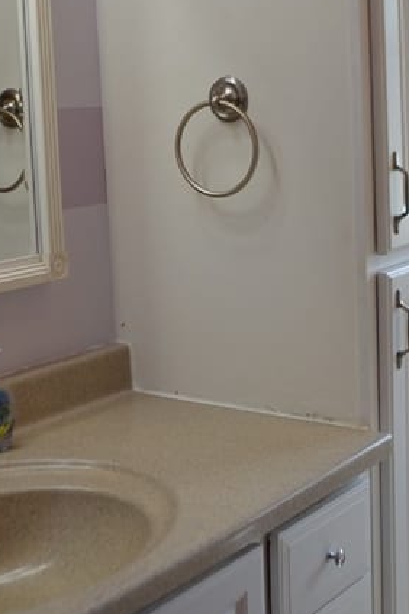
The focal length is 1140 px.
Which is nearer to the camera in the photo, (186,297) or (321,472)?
(321,472)

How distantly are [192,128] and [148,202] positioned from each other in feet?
0.53

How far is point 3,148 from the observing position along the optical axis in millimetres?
1812

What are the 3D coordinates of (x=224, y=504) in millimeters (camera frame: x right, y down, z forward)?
(25, 258, 1513)

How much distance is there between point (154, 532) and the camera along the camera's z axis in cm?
146

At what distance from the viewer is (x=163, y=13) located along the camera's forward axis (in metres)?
1.89

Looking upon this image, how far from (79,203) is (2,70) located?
0.29 m

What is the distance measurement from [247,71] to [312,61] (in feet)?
0.39

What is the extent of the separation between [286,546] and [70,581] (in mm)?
299

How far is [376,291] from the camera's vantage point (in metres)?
1.82

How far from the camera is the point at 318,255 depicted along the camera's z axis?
1809mm

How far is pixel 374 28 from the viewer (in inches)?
67.8

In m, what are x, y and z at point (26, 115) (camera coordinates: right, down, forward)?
(-0.29, -0.31, 1.84)

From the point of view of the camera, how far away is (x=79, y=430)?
6.05 feet

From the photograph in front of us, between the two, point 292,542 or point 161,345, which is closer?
point 292,542

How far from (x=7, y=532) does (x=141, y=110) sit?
29.7 inches

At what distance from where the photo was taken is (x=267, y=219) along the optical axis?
1.85m

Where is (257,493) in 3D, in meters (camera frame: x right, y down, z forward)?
(0.07, 0.25, 1.55)

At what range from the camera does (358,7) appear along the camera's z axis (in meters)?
1.69

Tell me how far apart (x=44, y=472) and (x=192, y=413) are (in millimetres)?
344

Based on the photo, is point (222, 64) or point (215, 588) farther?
point (222, 64)
